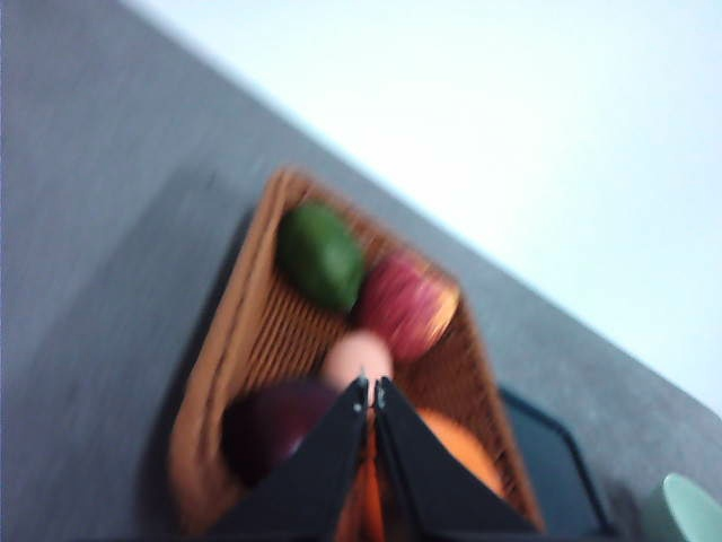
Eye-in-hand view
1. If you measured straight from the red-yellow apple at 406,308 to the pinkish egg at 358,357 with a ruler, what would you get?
6.7 centimetres.
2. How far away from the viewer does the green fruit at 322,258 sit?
35.7 centimetres.
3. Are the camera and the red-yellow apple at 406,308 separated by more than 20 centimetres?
Yep.
